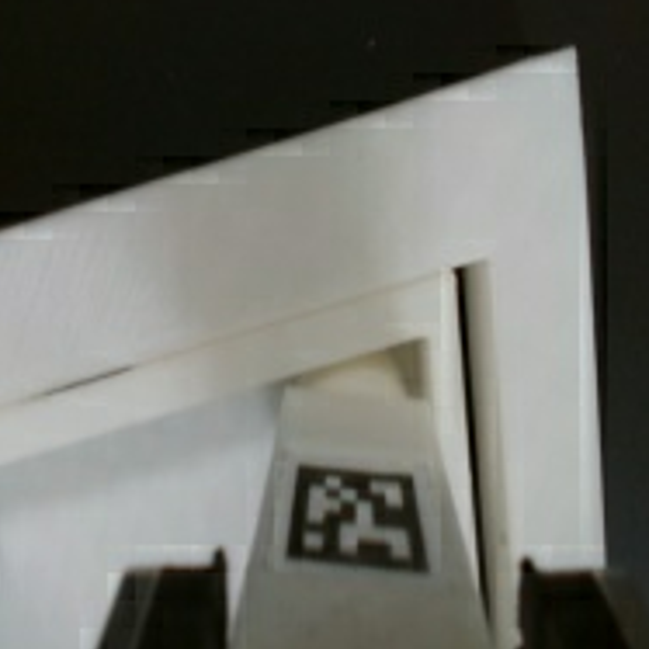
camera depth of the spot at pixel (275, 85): 14.0 cm
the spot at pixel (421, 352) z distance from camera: 12.4 cm
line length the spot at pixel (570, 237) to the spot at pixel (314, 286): 5.6 cm
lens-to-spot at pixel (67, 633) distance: 15.8 cm
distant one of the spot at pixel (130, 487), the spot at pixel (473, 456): The spot at pixel (130, 487)
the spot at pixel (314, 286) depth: 12.0 cm
